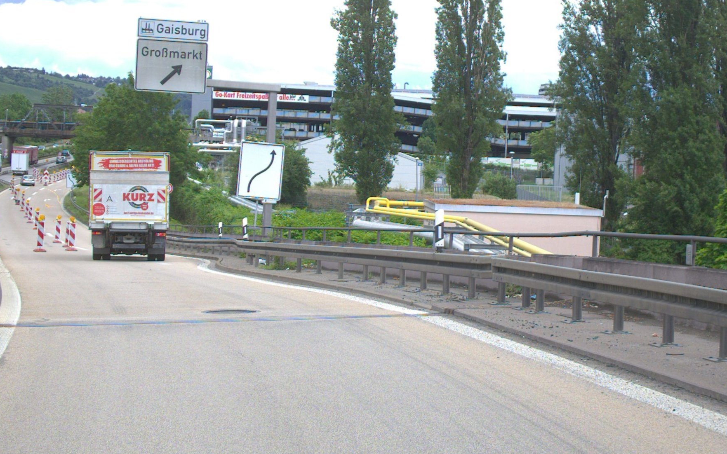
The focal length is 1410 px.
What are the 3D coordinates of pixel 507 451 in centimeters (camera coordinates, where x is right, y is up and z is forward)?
(87, -136, 858)

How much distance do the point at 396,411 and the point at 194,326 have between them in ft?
24.0

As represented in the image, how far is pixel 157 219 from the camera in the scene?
148 ft

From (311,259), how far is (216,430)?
2346 cm

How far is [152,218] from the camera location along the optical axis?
45.1 metres

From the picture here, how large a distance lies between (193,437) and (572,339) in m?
6.34

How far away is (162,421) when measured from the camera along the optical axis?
982 cm

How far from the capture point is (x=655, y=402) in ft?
34.5

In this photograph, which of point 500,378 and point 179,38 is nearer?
point 500,378

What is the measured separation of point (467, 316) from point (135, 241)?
28499mm

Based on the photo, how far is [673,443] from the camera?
877 centimetres

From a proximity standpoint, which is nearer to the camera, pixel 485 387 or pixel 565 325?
pixel 485 387

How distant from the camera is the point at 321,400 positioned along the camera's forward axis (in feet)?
35.7

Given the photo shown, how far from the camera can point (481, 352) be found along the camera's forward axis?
14.1 m

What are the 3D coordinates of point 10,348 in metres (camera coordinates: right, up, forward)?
(-3.68, -1.26, 14.74)

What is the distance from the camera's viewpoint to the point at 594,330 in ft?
51.2

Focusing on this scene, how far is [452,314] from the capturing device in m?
18.6

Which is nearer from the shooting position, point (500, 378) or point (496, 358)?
point (500, 378)

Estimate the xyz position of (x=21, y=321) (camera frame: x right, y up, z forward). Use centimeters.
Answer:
(-438, -120, 1808)

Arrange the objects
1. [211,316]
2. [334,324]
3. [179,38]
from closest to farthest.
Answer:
[334,324] → [211,316] → [179,38]

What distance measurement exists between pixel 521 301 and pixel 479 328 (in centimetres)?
343

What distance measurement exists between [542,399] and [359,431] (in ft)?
6.59

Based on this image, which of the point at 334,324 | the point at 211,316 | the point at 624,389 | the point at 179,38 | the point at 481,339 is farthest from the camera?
the point at 179,38
